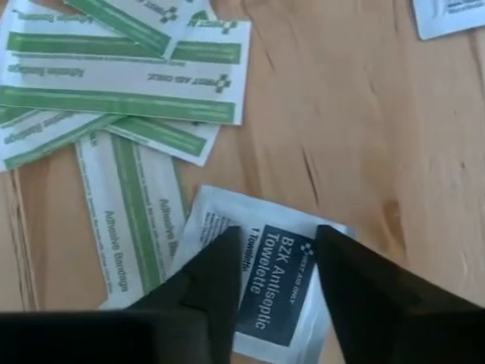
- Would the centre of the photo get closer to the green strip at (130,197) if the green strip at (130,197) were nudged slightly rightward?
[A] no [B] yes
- [B]
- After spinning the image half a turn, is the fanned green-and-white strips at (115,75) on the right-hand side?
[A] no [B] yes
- [B]
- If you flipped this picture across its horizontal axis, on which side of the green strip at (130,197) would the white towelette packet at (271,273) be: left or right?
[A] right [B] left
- [A]
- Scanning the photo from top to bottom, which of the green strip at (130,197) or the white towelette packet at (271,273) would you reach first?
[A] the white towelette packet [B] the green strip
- [B]
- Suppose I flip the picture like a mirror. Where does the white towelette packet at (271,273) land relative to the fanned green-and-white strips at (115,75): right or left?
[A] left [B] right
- [A]
